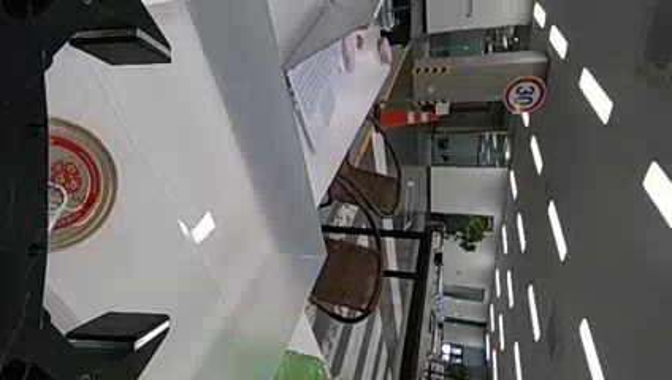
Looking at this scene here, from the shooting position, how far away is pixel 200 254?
0.358 metres

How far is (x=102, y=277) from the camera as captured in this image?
0.258 m

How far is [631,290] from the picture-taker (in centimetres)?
328.2

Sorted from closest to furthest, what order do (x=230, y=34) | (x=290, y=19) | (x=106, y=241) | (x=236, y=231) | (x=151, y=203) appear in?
(x=106, y=241) → (x=151, y=203) → (x=230, y=34) → (x=236, y=231) → (x=290, y=19)

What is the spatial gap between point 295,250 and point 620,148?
4.343 m

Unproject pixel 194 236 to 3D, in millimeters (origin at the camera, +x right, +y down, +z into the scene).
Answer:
(-144, 49, 347)

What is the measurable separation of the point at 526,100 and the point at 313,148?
4022 millimetres

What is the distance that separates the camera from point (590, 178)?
4230 millimetres

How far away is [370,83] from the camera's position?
4.599ft

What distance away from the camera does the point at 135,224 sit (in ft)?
0.929

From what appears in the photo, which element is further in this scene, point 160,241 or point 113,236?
point 160,241

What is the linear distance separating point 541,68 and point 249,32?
281.08 inches

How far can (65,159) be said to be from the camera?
215 millimetres

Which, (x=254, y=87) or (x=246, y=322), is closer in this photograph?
(x=254, y=87)

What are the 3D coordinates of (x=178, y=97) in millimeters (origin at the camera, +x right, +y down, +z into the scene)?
(-150, -87, 323)

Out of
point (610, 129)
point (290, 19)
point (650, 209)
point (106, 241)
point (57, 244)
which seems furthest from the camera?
point (610, 129)

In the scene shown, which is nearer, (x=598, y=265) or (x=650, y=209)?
(x=650, y=209)

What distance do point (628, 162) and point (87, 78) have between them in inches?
174.13

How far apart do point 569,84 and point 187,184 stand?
20.101 ft

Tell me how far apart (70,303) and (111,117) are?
0.137 m

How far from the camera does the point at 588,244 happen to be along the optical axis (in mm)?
4221

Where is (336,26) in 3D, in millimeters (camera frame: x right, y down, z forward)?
(1, -351, 735)

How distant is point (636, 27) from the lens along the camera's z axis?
3.349 meters
